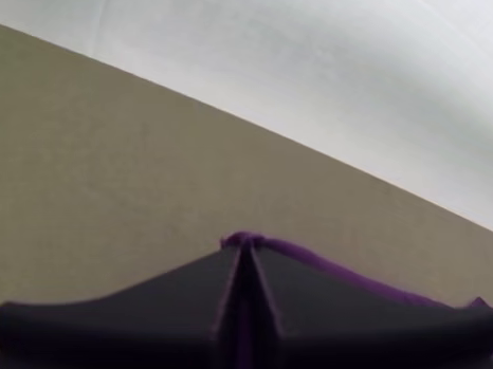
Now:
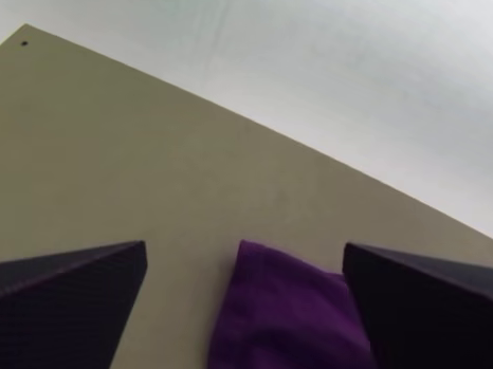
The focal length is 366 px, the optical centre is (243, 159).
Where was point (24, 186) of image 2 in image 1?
out of view
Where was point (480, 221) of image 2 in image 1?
[361, 162]
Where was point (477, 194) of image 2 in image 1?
[351, 133]
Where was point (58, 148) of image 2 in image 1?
out of view
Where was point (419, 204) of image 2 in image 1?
[286, 140]
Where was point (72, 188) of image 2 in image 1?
out of view
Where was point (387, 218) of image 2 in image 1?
[252, 150]
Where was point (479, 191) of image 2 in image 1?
[353, 131]
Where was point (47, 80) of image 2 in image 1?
out of view
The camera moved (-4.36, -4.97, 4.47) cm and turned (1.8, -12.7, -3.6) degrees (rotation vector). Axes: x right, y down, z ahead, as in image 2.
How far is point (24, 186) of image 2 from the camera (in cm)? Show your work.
In image 1: out of view, so can't triangulate
Depth by eye ≈ 23.5 cm
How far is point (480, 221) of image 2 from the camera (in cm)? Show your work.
In image 1: (361, 162)
Lens distortion: too large to triangulate
Depth by eye ≈ 40.9 cm
